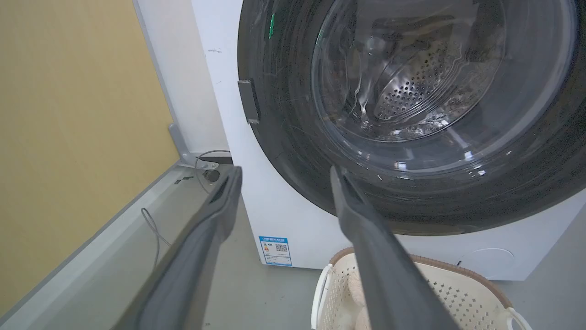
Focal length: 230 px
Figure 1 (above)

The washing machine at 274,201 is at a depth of 17.8 inches.
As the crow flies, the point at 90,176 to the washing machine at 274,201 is 24.3 inches.
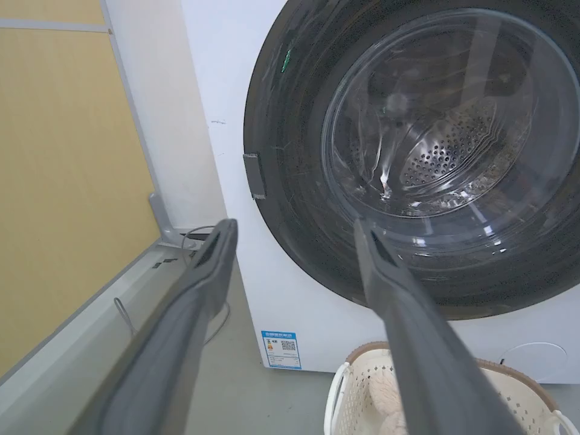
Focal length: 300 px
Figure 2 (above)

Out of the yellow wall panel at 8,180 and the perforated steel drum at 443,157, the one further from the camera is the yellow wall panel.
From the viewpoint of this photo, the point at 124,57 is 35.2 inches away.
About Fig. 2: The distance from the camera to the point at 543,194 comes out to 14.4 inches.
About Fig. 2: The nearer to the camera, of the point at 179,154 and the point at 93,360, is the point at 93,360.
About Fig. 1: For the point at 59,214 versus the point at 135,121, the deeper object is the point at 135,121.
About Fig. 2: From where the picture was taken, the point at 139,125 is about 38.7 inches away.
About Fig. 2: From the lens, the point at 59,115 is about 28.5 inches away.
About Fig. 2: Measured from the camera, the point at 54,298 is 29.6 inches away.
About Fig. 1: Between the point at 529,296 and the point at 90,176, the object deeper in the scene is the point at 90,176.
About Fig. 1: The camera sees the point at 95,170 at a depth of 26.7 inches.
